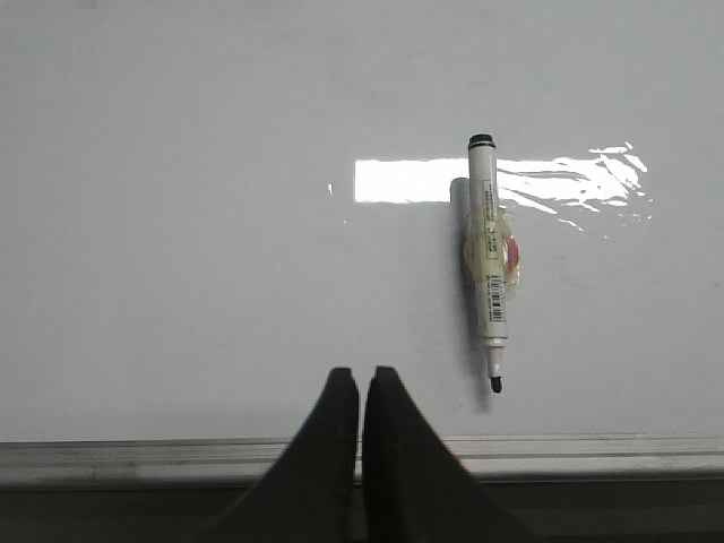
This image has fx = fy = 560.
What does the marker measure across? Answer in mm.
Maybe 16 mm.
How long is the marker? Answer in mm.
around 139 mm
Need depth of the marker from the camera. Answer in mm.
Around 297 mm.
